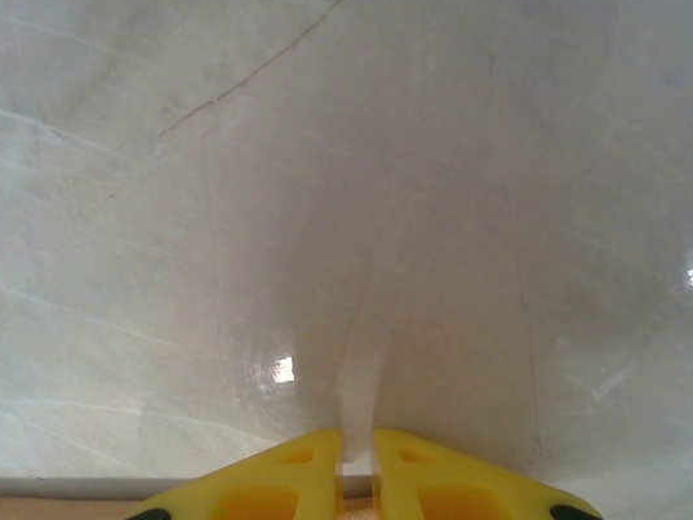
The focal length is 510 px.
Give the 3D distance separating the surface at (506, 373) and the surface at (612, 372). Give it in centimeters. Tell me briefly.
The estimated distance from the surface at (612, 372) to the surface at (506, 373) is 1.5 cm.
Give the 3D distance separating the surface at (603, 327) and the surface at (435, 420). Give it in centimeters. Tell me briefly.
The estimated distance from the surface at (435, 420) to the surface at (603, 327) is 3.1 cm.
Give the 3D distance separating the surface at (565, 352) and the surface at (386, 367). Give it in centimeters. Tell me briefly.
The estimated distance from the surface at (386, 367) to the surface at (565, 352) is 2.7 cm.
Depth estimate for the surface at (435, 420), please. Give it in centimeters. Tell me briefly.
Looking through the camera, the surface at (435, 420) is about 8.5 cm away.
